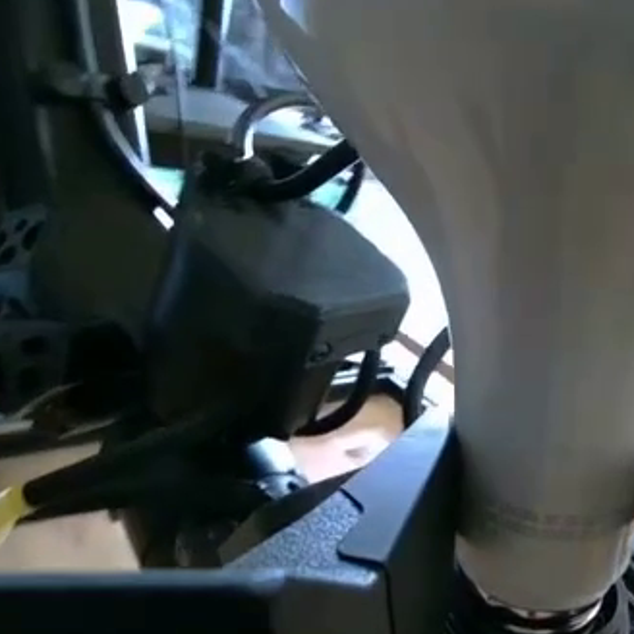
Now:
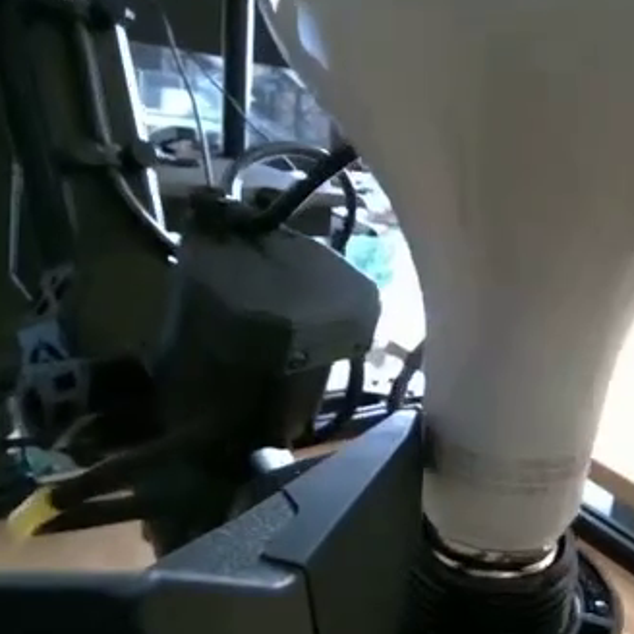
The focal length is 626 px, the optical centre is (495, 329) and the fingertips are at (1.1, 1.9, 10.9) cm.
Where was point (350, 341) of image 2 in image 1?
[376, 333]
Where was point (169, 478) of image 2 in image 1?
[159, 466]
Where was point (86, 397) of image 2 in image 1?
[63, 367]
